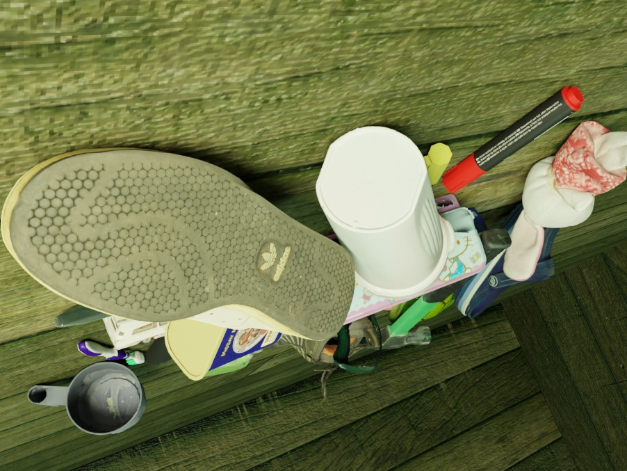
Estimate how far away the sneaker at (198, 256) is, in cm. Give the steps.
Opposite edges: (2, 214), (354, 265)
Real span across the view ≈ 21.8 cm
Span in the image = √((354 - 2)² + (265 - 214)²) = 356 px
Focal length ≈ 640 px
Distance = focal length × real span / span in the image = 640 × 21.8 / 356 = 39.2 cm
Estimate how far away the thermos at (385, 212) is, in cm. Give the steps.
Opposite edges: (348, 132), (425, 291)
Real span across the view ≈ 14.0 cm
Span in the image = √((425 - 348)² + (291 - 132)²) = 177 px
Distance = focal length × real span / span in the image = 640 × 14.0 / 177 = 50.6 cm
